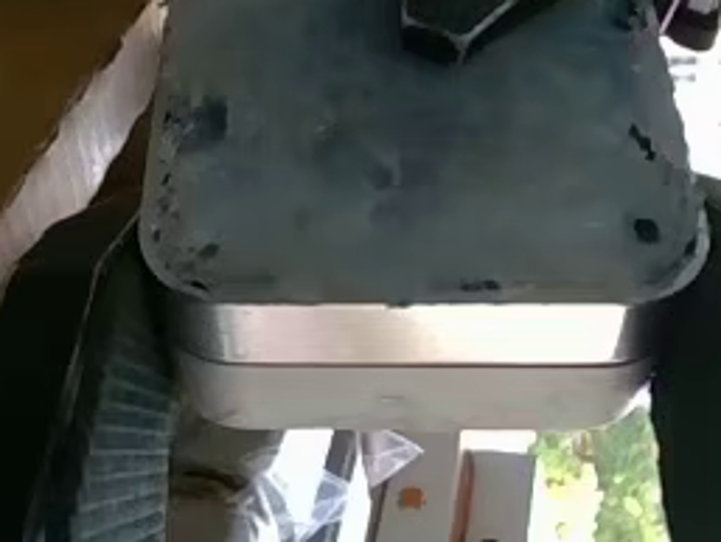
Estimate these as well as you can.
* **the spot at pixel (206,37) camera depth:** 95 mm
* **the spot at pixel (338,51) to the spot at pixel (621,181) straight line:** 26 mm
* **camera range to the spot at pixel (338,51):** 94 mm
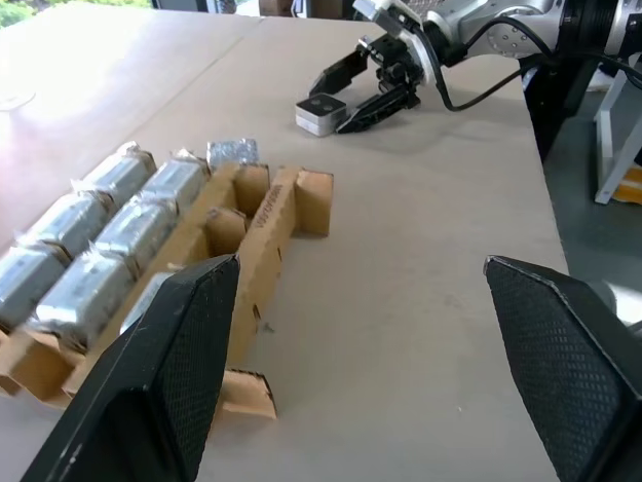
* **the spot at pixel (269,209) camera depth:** 257 mm
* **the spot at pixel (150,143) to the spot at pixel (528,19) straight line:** 348 mm
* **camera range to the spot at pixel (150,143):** 380 mm
